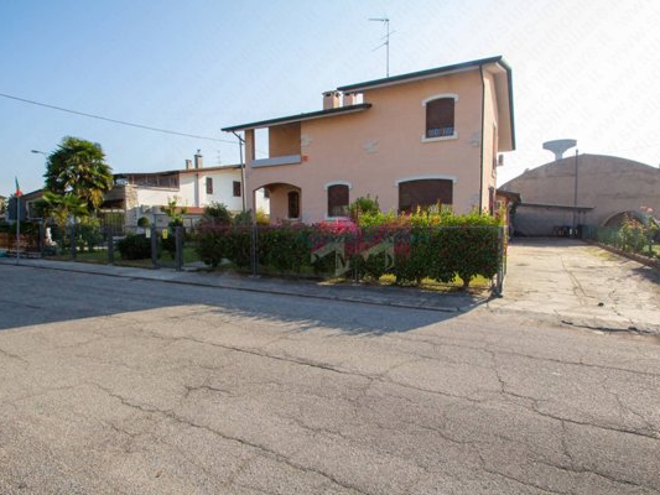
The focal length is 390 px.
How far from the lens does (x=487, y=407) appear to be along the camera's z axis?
11.4ft

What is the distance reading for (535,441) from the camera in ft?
9.60

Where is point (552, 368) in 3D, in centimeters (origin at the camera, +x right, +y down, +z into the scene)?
(256, 138, 445)

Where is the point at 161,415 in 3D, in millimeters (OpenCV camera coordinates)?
(-1436, 1432, 3362)

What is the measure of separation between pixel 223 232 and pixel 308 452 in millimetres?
10676

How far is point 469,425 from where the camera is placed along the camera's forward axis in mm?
3163

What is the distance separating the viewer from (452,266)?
9006 mm

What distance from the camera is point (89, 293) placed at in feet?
31.8

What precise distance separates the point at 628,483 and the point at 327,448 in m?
1.94

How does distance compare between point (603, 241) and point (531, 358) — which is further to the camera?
point (603, 241)

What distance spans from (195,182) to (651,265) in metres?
35.0

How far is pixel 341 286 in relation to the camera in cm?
1019

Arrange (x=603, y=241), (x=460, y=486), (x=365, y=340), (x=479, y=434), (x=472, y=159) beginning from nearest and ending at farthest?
(x=460, y=486) < (x=479, y=434) < (x=365, y=340) < (x=472, y=159) < (x=603, y=241)

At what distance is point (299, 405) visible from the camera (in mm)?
3514

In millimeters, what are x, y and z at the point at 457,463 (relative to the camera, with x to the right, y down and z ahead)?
(869, 1469, 2648)

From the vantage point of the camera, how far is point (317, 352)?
4.99m

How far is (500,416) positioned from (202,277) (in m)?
10.3

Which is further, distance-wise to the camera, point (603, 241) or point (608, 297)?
point (603, 241)

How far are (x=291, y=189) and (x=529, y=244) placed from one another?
58.6 feet

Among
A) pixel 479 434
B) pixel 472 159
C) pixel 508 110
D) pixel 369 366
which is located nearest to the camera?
pixel 479 434

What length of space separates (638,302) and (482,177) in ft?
24.2

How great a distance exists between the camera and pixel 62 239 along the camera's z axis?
19857mm

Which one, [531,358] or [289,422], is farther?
[531,358]
